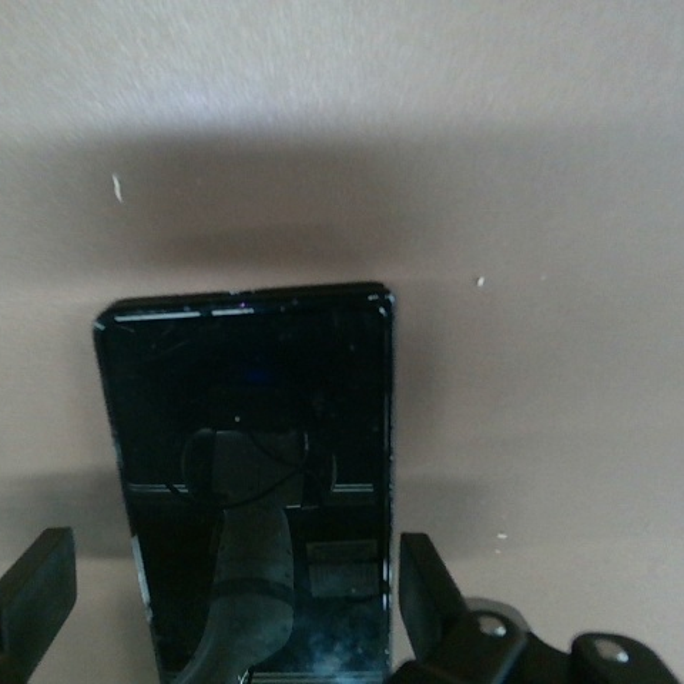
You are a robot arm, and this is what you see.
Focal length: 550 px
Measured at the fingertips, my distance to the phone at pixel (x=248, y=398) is 5.9 cm.
